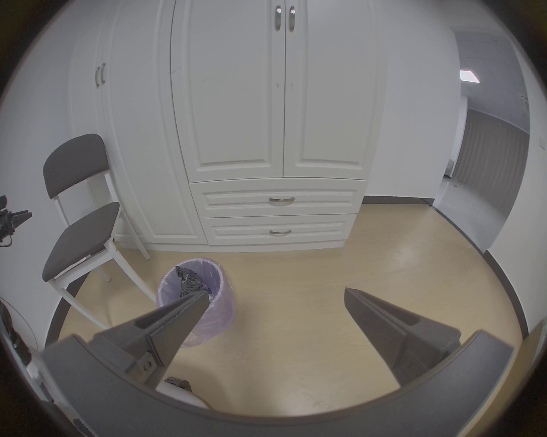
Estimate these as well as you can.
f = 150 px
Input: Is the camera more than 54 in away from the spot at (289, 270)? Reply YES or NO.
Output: NO.
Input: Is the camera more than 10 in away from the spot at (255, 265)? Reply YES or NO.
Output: YES.
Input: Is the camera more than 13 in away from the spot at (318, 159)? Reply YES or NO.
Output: YES.
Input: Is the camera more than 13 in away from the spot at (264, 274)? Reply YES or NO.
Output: YES.
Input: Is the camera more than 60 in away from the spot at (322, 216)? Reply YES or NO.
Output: NO.
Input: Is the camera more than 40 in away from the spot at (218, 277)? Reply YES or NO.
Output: NO.
